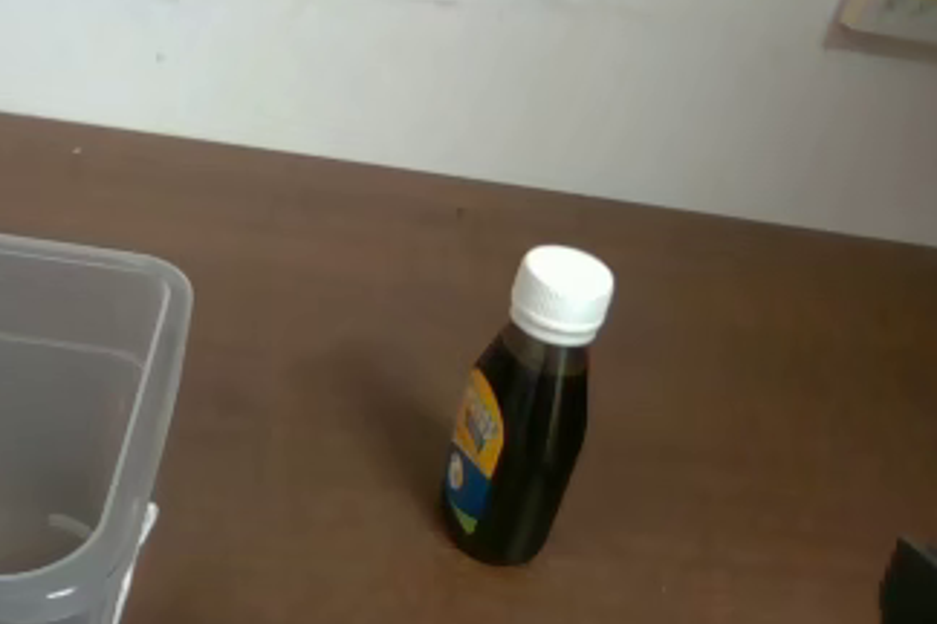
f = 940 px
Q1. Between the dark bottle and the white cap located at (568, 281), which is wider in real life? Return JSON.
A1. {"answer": "dark bottle"}

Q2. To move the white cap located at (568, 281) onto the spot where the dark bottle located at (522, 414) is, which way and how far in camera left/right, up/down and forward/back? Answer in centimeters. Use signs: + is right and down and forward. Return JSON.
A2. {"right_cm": -1.2, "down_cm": 4.4, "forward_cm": 1.4}

